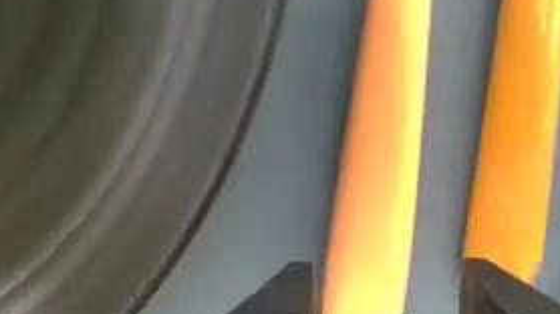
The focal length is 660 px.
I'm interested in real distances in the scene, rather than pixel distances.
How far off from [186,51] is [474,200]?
0.247 feet

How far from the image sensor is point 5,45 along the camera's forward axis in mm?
133

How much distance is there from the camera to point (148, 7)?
0.137m

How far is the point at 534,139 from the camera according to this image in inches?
5.80

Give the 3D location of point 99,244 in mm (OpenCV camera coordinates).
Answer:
(-40, 20, 148)

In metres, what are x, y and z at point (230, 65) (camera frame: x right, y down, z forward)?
(-0.010, -0.019, 0.141)

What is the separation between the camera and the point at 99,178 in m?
0.145

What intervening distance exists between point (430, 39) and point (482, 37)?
0.041 ft

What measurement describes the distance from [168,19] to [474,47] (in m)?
0.068

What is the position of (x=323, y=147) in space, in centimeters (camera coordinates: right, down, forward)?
(1.0, -0.2, 15.1)

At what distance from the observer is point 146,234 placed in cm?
14.8

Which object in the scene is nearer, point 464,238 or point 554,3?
point 554,3

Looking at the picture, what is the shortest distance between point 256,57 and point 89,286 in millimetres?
63

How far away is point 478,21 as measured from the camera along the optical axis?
5.76 inches

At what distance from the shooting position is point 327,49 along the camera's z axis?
0.145m

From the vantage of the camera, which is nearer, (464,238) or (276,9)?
(276,9)

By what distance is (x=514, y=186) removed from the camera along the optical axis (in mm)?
150

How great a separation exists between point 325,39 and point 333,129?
0.021 meters

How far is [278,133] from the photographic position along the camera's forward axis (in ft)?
0.491
